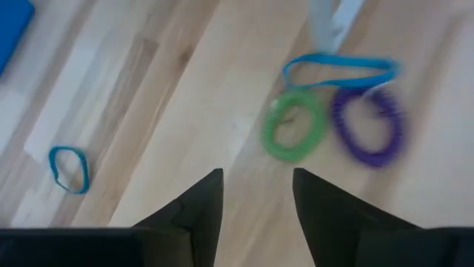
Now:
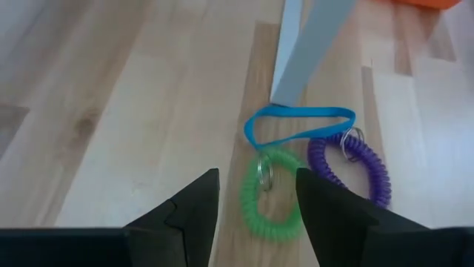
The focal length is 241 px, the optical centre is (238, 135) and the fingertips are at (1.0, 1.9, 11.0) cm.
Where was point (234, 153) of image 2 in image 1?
[271, 91]
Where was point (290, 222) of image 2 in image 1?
[300, 149]
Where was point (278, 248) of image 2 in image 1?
[284, 162]
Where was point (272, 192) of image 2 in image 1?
[290, 126]
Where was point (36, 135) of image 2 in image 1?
[160, 62]
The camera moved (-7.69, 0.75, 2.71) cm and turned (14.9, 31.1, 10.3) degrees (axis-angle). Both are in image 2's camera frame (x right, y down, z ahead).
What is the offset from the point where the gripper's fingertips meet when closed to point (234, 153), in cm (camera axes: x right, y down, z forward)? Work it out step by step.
Match in image 1: (271, 91)
Lens distortion: small
With the camera's turn undone = (271, 91) rotated by (-14.9, -31.1, -10.3) degrees = (131, 162)
Disparity in x = 131 - 234 = -103 px
Pixels from centre = 131 - 238 = -107 px
Depth = (focal length · move right - pixels from centre · move ahead) / disparity = (241 · (-7.69) - (-107) · 2.71) / (-103) = (-1853.29 - (-289.97)) / (-103) = -1563.32 / (-103) = 15.2 cm
Right of the camera = (x - centre x) · depth / focal length = (234 - 238) · 15.2 / 241 = -0.3 cm
Down from the camera = (y - centre y) · depth / focal length = (153 - 135) · 15.2 / 241 = 1.1 cm
Offset = (right, down, depth) - fingertips = (-0.3, 1.1, 15.2) - (1.0, 1.9, 11.0) = (-1.3, -0.8, 4.2) cm
Between the fingers? no
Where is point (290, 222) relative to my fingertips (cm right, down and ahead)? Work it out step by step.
Match in image 1: (300, 149)
Lens distortion: small
With the camera's turn undone = (300, 149) rotated by (-14.9, -31.1, -10.3) degrees = (173, 216)
Disparity in x = 173 - 290 = -117 px
Pixels from centre = 173 - 238 = -65 px
Depth = (focal length · move right - pixels from centre · move ahead) / disparity = (241 · (-7.69) - (-65) · 2.71) / (-117) = (-1853.29 - (-176.15)) / (-117) = -1677.14 / (-117) = 14.3 cm
Right of the camera = (x - centre x) · depth / focal length = (290 - 238) · 14.3 / 241 = 3.1 cm
Down from the camera = (y - centre y) · depth / focal length = (222 - 135) · 14.3 / 241 = 5.2 cm
Offset = (right, down, depth) - fingertips = (3.1, 5.2, 14.3) - (1.0, 1.9, 11.0) = (2.1, 3.3, 3.3) cm
Between the fingers? no
